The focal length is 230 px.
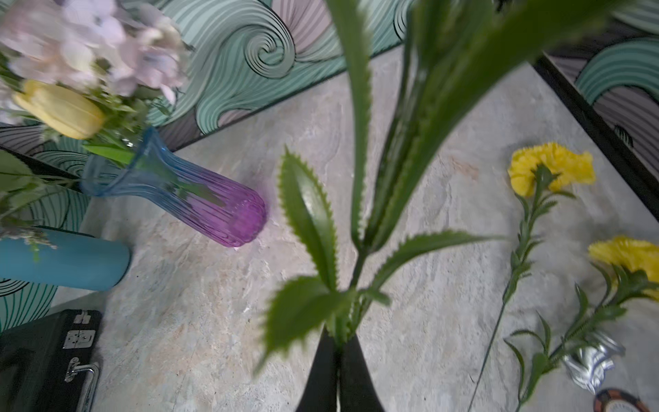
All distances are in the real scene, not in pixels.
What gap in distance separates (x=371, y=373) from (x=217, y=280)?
0.981 ft

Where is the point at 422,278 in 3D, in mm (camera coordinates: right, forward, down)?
(118, 313, 94)

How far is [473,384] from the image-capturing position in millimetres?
255

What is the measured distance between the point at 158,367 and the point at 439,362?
0.45m

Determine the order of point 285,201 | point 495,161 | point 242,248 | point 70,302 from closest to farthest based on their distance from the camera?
point 285,201, point 495,161, point 242,248, point 70,302

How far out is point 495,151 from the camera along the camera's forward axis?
350 mm

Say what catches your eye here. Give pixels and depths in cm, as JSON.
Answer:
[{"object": "small yellow tulip", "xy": [62, 108], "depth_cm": 17.6}]

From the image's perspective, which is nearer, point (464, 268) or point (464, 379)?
point (464, 379)

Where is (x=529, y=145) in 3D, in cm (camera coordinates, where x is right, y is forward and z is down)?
(28.3, 33.7, -8.0)

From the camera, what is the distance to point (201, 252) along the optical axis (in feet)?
1.51

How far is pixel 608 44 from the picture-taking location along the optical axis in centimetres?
30.7

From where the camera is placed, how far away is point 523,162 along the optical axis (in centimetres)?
29.3

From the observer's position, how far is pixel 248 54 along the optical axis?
0.51m

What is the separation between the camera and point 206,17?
1.481ft

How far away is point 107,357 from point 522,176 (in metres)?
0.75

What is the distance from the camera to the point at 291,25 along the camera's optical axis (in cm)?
48.1

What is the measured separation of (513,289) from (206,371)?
44.8 cm

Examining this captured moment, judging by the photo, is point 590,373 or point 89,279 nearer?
point 590,373
